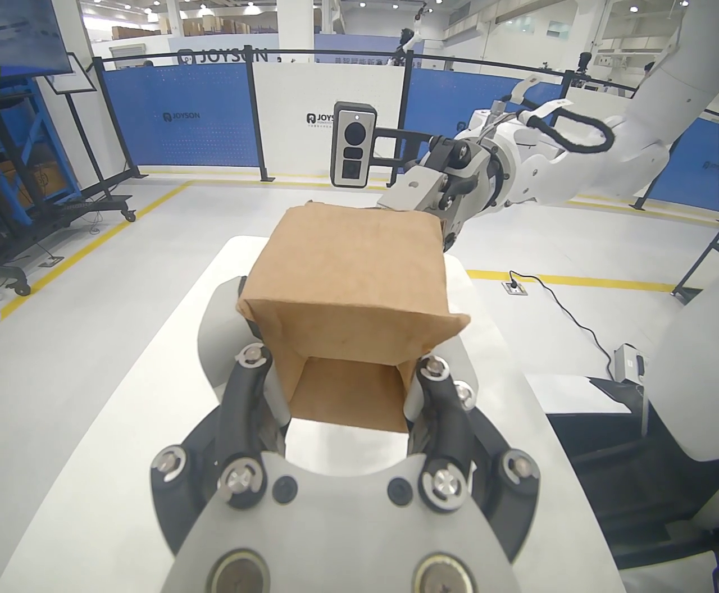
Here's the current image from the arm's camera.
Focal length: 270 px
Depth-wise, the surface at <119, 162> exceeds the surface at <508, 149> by 2.56 metres.
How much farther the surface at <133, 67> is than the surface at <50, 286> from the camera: 0.86 metres.
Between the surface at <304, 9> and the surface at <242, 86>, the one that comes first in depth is the surface at <242, 86>.
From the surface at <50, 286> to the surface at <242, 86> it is 2.27 metres.
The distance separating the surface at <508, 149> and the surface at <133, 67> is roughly 3.63 metres.
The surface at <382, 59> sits 2.28 metres from the camera.
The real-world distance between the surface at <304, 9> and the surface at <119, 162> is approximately 2.91 metres.
